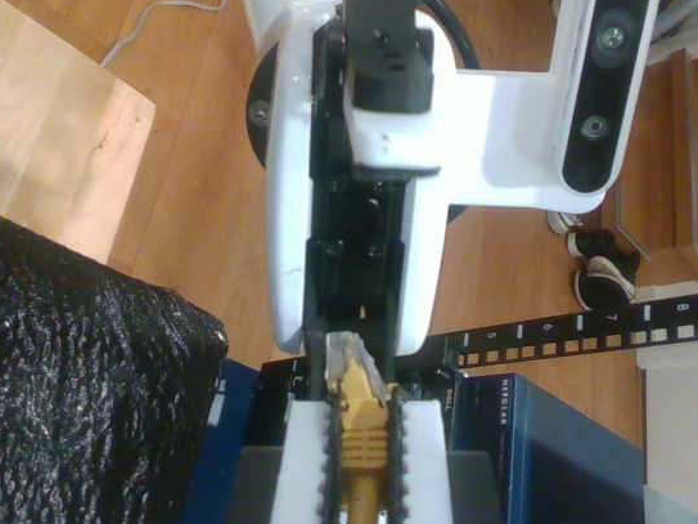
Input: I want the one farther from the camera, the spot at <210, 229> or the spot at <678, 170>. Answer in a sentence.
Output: Of the spot at <210, 229> and the spot at <678, 170>, the one farther from the camera is the spot at <678, 170>.
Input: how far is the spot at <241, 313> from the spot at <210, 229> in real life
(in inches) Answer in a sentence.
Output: The spot at <210, 229> and the spot at <241, 313> sit about 7.6 in from each other.
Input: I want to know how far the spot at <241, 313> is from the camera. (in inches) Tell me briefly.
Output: The spot at <241, 313> is at a depth of 67.0 in.
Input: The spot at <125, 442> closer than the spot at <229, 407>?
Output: Yes
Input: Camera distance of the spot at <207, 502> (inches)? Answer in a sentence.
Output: The distance from the camera to the spot at <207, 502> is 24.3 in.
